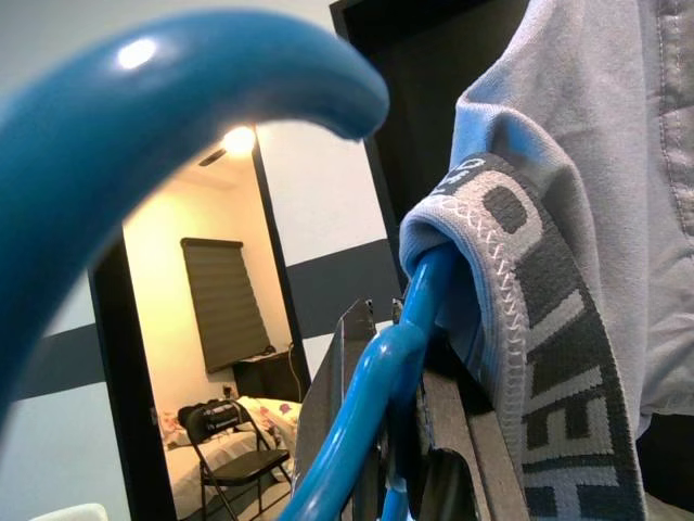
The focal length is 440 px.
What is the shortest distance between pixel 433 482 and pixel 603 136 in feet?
0.388

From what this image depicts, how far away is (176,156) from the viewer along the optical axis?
0.241 feet

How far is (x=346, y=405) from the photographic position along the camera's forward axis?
2.50 inches

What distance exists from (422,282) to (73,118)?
62mm

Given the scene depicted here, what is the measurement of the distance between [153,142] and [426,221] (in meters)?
0.051

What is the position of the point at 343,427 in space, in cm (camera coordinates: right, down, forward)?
(-0.1, 2.4, 6.1)

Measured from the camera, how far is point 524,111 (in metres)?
0.124

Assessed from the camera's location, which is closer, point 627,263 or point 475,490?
point 475,490

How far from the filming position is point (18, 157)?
58 millimetres

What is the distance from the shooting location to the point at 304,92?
85 millimetres

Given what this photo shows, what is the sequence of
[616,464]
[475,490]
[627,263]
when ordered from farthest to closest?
[627,263]
[616,464]
[475,490]

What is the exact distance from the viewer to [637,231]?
0.134 meters

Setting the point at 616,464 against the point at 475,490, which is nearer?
the point at 475,490

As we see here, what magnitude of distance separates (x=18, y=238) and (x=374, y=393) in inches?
2.17

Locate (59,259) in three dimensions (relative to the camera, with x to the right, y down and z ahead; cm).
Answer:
(-4.3, 0.1, 6.6)

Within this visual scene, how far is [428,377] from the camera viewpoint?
2.89 inches

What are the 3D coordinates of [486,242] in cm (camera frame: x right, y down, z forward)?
(2.6, -0.2, 8.2)

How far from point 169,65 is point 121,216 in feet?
0.086

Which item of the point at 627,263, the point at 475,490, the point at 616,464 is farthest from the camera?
the point at 627,263

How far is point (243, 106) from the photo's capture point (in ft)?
0.256

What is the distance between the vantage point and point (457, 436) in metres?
0.065

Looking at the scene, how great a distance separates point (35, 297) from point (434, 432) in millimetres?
63
